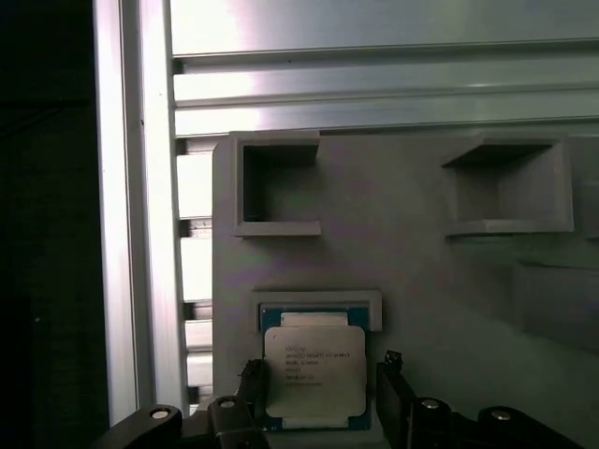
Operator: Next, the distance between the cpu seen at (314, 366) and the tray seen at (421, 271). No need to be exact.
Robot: 0.07 metres
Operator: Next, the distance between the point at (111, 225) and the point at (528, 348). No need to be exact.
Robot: 0.21 metres
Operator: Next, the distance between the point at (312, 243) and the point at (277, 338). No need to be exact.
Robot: 0.05 metres
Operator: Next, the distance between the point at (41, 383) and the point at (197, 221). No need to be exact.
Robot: 1.12 metres
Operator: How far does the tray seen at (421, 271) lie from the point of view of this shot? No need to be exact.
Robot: 0.17 metres
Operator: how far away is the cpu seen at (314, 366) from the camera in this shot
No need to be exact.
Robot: 0.16 metres
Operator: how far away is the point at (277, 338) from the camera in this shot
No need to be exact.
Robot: 0.16 metres
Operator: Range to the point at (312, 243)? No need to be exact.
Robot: 0.17 metres
